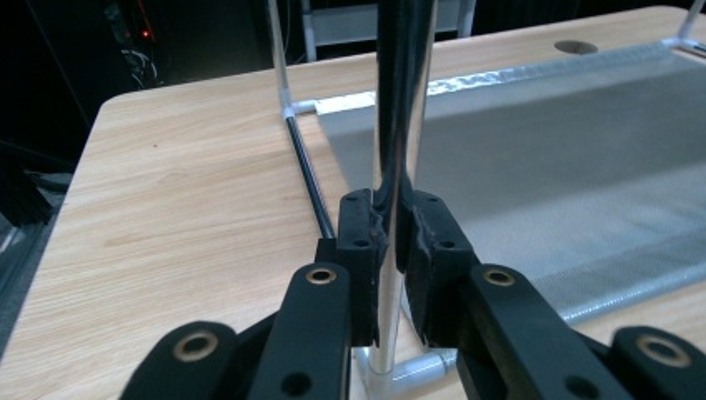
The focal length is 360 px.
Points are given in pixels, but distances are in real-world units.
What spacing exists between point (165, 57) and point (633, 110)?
5.639 feet

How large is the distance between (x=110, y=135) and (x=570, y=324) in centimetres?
38.2

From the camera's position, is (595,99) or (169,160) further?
(595,99)

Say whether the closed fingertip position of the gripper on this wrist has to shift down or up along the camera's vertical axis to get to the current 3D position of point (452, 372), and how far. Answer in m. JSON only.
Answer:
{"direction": "down", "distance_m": 0.072}

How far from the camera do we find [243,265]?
8.42 inches

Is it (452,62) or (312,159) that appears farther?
(452,62)

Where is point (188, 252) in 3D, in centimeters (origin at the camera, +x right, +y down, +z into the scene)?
(-10.2, 3.2, 22.3)

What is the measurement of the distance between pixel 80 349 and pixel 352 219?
0.577 ft

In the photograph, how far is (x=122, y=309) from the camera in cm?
19.5

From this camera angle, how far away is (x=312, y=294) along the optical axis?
6.8cm

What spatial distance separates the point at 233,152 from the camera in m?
0.302

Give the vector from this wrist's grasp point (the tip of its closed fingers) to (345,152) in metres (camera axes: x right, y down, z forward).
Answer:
(-0.016, -0.047, 0.184)

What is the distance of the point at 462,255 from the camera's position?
0.076 m

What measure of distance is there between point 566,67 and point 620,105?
90 mm

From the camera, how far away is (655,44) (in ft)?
1.456

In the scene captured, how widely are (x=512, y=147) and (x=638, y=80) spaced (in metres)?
0.204

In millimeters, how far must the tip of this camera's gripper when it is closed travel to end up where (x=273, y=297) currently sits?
109

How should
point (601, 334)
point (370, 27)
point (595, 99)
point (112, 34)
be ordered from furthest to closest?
point (370, 27) → point (112, 34) → point (595, 99) → point (601, 334)

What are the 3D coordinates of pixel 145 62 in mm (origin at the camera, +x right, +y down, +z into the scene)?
(-839, -558, 1449)

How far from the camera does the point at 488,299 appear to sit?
0.219ft

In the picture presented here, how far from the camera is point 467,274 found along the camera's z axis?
7.7 cm

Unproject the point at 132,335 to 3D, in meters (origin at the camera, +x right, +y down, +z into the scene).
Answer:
(-0.113, 0.069, 0.183)

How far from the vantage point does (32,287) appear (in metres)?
0.208

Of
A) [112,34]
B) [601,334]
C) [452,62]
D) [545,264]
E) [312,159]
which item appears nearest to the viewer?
[601,334]

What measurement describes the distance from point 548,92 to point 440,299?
358 mm

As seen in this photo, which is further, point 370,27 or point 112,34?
point 370,27

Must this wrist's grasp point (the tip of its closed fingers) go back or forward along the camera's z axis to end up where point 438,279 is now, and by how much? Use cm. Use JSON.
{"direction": "back", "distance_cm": 3.6}
